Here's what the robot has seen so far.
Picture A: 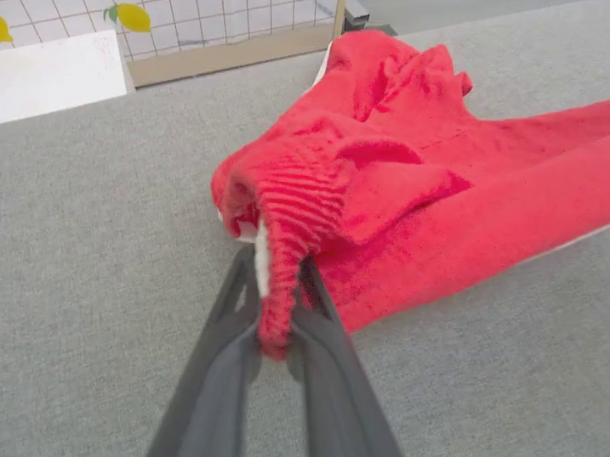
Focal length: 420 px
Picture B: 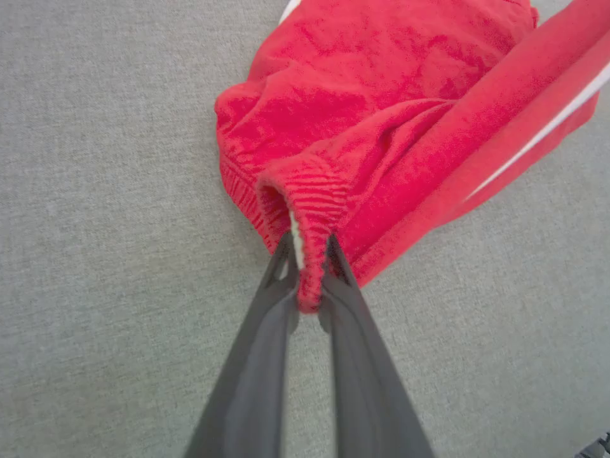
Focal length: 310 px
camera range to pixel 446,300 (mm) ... 188
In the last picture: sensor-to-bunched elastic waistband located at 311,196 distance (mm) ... 100
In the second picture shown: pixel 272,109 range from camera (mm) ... 161
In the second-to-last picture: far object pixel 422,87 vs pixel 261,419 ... pixel 422,87
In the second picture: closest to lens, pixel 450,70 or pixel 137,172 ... pixel 137,172
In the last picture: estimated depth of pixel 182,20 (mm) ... 189
